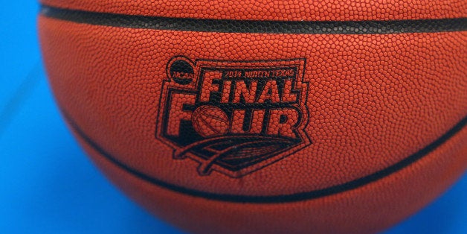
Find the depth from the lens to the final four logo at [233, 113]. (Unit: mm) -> approximately 345 mm
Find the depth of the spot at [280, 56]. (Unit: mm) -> approximately 334 mm
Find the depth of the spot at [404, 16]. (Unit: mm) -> approximately 339 mm
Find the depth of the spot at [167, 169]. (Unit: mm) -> approximately 373 mm
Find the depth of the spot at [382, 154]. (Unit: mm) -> approximately 361 mm
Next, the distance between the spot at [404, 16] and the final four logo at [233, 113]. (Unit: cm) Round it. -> approximately 10 cm
